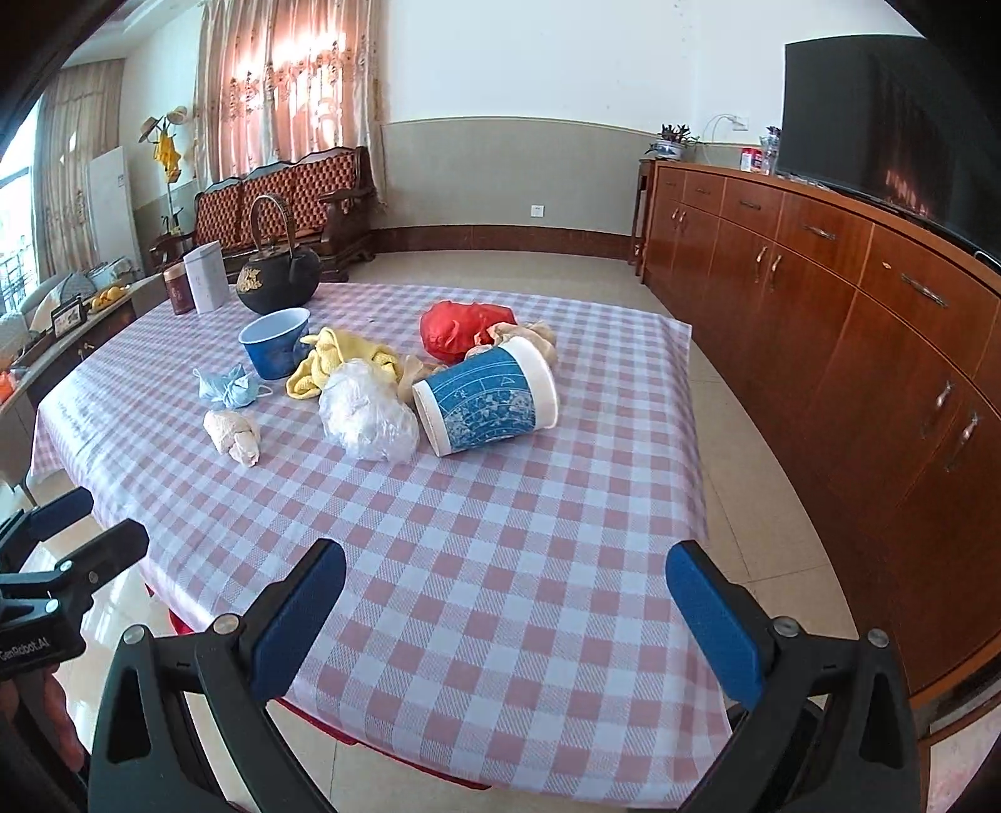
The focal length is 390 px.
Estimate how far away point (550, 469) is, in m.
0.262
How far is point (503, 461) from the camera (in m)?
0.268
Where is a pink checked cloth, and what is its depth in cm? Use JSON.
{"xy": [505, 633], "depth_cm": 17.2}
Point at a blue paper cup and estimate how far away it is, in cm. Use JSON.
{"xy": [273, 345], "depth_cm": 33.1}
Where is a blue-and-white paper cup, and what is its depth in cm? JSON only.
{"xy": [498, 393], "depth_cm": 24.5}
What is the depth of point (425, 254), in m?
2.431
